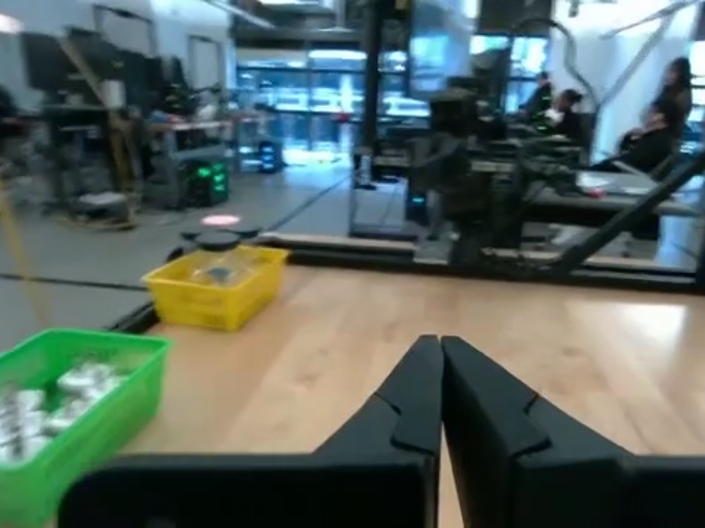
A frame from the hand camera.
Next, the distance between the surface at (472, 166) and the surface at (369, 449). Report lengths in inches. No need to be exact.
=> 20 in
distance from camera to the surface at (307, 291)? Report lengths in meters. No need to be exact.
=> 0.66 m
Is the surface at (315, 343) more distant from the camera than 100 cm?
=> no
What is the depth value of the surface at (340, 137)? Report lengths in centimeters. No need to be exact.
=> 436 cm
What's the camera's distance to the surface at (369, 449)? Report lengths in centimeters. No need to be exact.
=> 6 cm
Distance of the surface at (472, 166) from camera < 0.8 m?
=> yes
